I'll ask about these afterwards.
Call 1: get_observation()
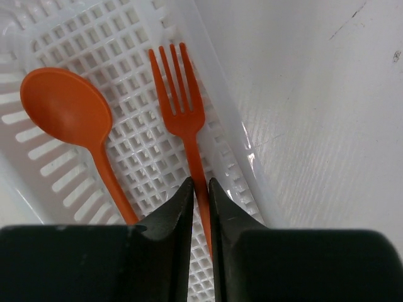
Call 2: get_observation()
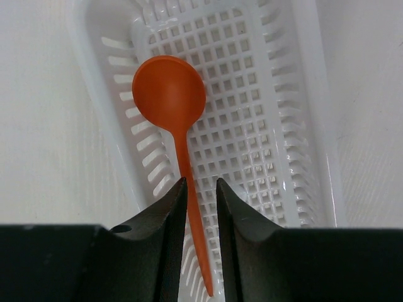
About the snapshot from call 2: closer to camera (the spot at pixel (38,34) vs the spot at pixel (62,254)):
The spot at pixel (62,254)
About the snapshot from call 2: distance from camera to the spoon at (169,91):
5.0 in
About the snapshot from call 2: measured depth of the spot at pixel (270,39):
5.4 in
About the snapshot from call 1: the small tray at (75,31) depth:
4.8 in
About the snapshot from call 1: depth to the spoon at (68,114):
4.8 in
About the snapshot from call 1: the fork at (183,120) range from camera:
5.2 in
